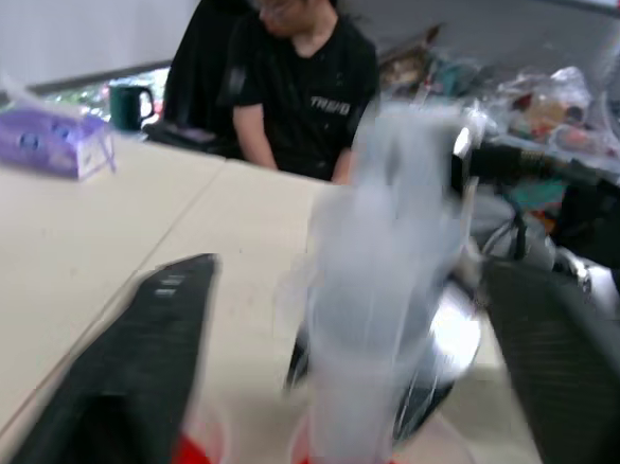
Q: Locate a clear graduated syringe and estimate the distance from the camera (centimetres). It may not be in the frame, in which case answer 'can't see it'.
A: can't see it
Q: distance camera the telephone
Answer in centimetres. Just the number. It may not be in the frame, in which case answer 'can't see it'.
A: can't see it
